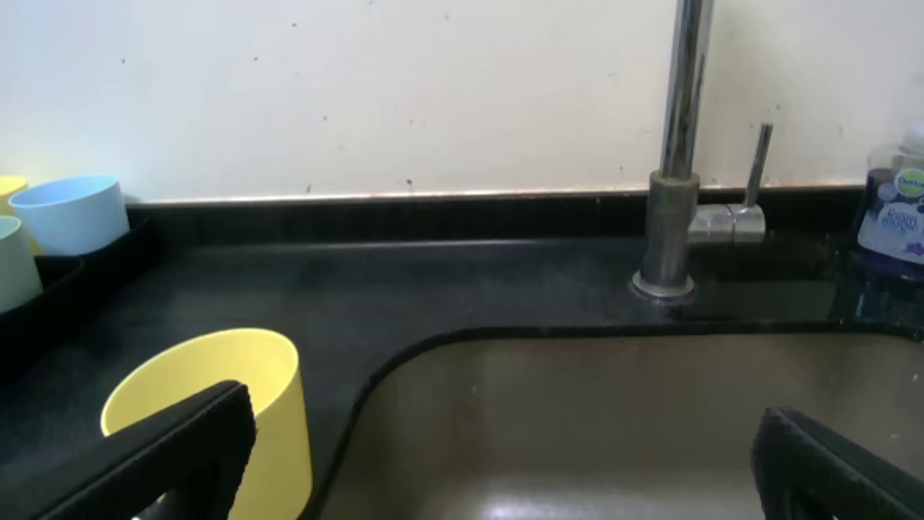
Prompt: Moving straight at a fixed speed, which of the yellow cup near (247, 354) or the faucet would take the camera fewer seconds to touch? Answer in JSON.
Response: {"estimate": "the yellow cup"}

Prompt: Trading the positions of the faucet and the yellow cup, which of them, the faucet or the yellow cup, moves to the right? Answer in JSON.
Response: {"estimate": "the yellow cup"}

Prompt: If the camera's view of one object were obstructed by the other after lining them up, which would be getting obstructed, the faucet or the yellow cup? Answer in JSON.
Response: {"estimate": "the faucet"}

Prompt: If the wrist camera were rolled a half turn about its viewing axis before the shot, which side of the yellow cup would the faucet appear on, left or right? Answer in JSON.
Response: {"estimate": "left"}

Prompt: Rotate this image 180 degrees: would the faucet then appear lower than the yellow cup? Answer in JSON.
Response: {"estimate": "yes"}

